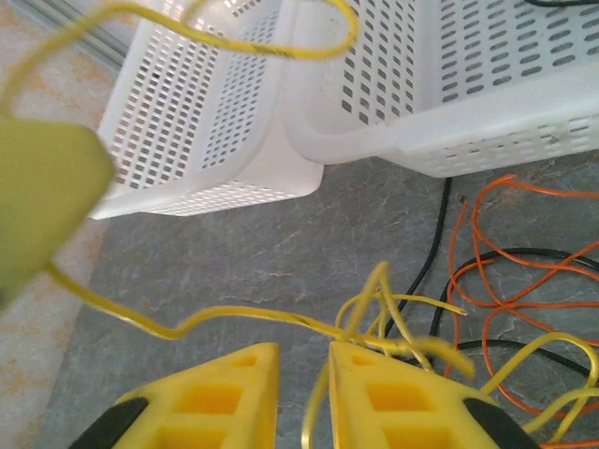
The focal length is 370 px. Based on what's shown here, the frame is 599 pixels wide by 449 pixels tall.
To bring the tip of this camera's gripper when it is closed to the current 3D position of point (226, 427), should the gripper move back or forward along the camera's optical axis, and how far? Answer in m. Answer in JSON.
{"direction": "back", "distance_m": 0.036}

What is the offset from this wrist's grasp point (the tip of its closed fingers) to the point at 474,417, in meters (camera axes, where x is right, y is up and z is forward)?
(0.027, 0.004, -0.035)

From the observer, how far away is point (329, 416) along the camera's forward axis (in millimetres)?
229

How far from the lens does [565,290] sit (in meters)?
0.177

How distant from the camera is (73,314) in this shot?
57.0cm

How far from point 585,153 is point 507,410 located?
138 mm

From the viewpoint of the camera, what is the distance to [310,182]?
0.282 meters

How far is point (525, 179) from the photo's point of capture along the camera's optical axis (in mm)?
206

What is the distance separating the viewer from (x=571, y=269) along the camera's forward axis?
17.6 centimetres

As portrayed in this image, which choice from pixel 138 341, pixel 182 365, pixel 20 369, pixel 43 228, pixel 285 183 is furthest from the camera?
pixel 20 369

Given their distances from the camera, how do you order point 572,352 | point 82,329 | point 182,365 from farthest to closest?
point 82,329
point 182,365
point 572,352

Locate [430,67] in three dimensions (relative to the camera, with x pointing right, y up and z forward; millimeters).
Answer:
(91, 111, 262)

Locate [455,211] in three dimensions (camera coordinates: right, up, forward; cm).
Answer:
(9.4, 0.6, 22.5)

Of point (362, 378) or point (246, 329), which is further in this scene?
point (246, 329)

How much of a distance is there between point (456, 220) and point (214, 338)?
221mm

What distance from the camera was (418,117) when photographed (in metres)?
0.132

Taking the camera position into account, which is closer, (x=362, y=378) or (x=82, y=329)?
(x=362, y=378)

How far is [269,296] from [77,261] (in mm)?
436

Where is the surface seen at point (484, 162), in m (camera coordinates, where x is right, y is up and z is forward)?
(0.096, 0.031, 0.193)

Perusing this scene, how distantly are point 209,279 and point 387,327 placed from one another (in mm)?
194

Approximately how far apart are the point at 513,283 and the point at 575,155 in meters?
0.077

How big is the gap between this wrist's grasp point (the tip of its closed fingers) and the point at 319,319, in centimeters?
17.0

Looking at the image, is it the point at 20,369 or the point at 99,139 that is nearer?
the point at 99,139

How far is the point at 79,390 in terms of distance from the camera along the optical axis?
1.423ft

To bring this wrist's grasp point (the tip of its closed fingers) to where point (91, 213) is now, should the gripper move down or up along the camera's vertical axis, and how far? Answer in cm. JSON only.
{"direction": "up", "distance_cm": 3.7}

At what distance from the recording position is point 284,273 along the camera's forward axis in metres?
0.295

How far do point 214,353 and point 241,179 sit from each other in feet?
0.528
